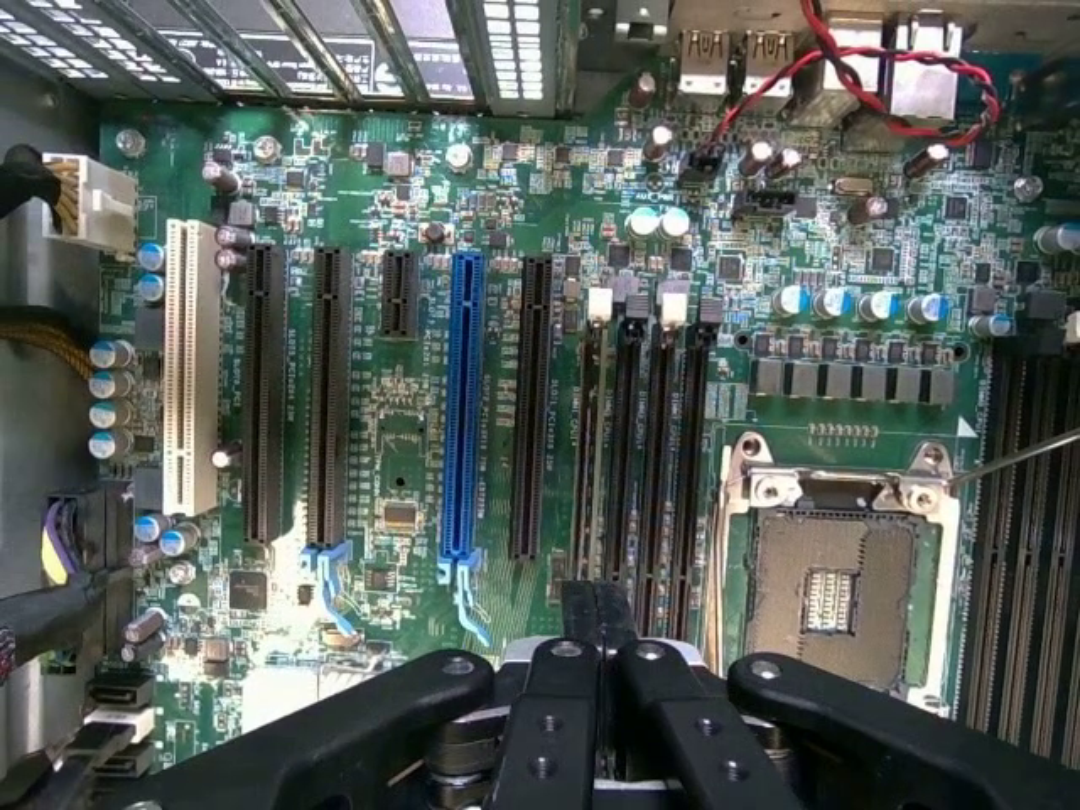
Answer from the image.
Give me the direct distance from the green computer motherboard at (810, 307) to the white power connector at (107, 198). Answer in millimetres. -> Around 203 mm.
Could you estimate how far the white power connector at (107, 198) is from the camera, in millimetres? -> 181 mm.
